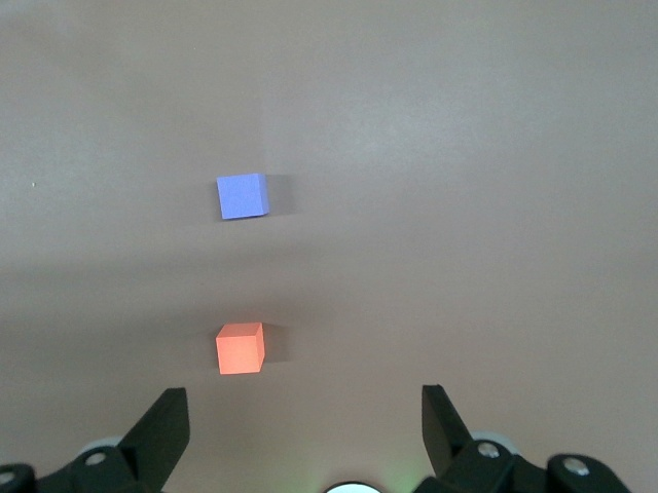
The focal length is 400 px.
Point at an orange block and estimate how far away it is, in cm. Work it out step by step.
Position in the image: (241, 344)
Opposite edges: (239, 323), (241, 372)
Size in pixels = √((241 − 239)² + (372 − 323)²) = 49 px
Real size ≈ 7.9 cm
Depth = focal length × real size / size in pixels = 400 × 7.9 / 49 = 64.5 cm
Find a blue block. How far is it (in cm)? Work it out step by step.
Position in the image: (243, 192)
Opposite edges: (220, 198), (266, 193)
Size in pixels = √((266 − 220)² + (198 − 193)²) = 46 px
Real size ≈ 6.6 cm
Depth = focal length × real size / size in pixels = 400 × 6.6 / 46 = 57.4 cm
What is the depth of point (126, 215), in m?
0.634
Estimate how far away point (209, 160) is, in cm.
61.9
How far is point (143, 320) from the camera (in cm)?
66.5
